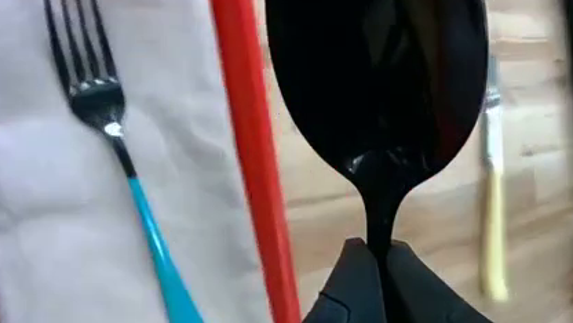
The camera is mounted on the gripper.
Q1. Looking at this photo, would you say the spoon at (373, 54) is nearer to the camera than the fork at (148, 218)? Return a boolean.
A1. true

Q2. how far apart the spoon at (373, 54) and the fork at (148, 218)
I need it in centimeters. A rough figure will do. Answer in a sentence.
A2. The straight-line distance between the spoon at (373, 54) and the fork at (148, 218) is 18 cm.

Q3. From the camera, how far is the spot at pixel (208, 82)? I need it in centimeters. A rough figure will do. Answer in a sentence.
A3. Along the camera's viewing axis, the spot at pixel (208, 82) is 26 cm out.

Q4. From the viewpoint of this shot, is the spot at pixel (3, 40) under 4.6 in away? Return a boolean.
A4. false

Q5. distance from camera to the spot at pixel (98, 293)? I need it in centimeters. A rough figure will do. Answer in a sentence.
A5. The spot at pixel (98, 293) lies at roughly 23 cm from the camera.

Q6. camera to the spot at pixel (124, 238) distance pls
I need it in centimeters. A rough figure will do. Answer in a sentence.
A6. From the viewpoint of this photo, the spot at pixel (124, 238) is 24 cm away.

